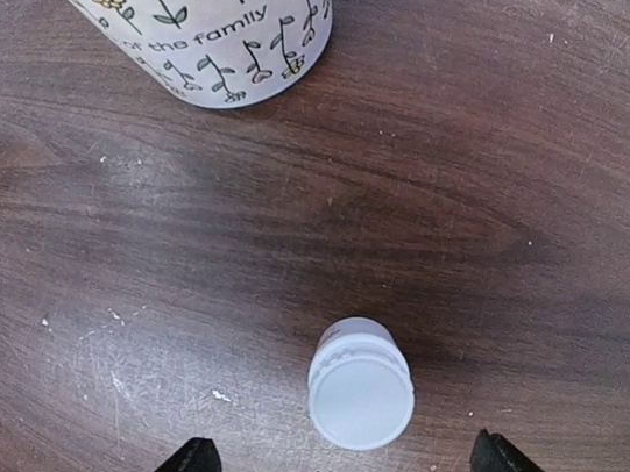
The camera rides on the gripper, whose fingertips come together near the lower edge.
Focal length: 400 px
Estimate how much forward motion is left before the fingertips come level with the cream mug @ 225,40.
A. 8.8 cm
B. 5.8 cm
B
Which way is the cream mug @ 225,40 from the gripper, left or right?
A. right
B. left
B
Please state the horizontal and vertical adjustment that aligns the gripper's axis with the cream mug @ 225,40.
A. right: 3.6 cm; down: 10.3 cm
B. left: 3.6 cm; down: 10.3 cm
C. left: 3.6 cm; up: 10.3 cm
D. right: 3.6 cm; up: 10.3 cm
C
